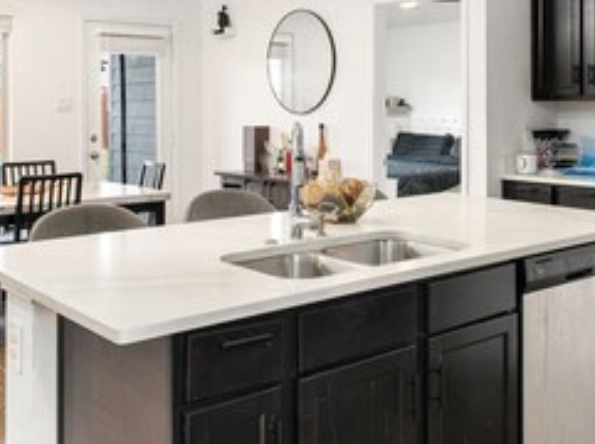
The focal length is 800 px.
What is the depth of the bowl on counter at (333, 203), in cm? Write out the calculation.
Opposite edges: (300, 200), (374, 200)
Actual size ≈ 25.6 cm
Apparent size = 374 − 300 = 74 px
Distance = focal length × actual size / apparent size = 800 × 25.6 / 74 = 276.8 cm
